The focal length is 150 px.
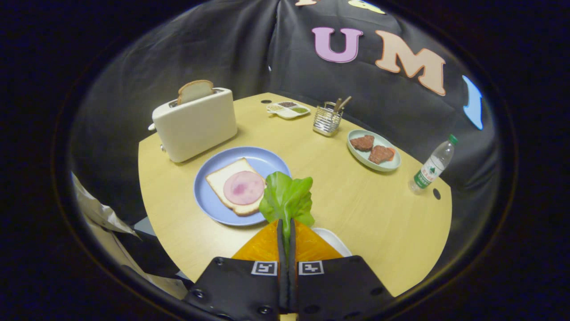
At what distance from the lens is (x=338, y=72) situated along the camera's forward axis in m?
0.58

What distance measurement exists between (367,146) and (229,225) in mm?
459

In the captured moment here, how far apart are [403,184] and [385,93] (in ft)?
1.57

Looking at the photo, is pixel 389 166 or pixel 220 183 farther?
pixel 389 166

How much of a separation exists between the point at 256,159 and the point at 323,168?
173mm

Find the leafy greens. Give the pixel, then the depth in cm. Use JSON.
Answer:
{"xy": [287, 198], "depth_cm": 14.7}

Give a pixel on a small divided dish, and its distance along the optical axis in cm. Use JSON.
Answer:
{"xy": [288, 109], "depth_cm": 58.1}

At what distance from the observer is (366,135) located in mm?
476

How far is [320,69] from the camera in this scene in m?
0.63

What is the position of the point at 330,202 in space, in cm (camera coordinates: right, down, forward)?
(9.0, 9.1, 30.1)

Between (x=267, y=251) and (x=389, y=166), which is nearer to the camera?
(x=267, y=251)

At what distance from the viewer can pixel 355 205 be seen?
0.966ft

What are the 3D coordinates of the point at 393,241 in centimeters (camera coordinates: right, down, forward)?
(23.7, 19.4, 22.0)

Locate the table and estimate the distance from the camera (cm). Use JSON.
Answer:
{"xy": [356, 214], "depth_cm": 27.8}

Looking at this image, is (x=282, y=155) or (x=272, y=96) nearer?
(x=282, y=155)

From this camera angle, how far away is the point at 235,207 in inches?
9.36

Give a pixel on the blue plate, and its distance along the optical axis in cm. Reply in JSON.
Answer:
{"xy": [262, 160], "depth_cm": 34.3}

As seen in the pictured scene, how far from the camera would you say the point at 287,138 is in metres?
0.46

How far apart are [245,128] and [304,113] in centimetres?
25.3

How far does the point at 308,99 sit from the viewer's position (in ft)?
2.66

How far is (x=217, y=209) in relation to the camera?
0.789ft
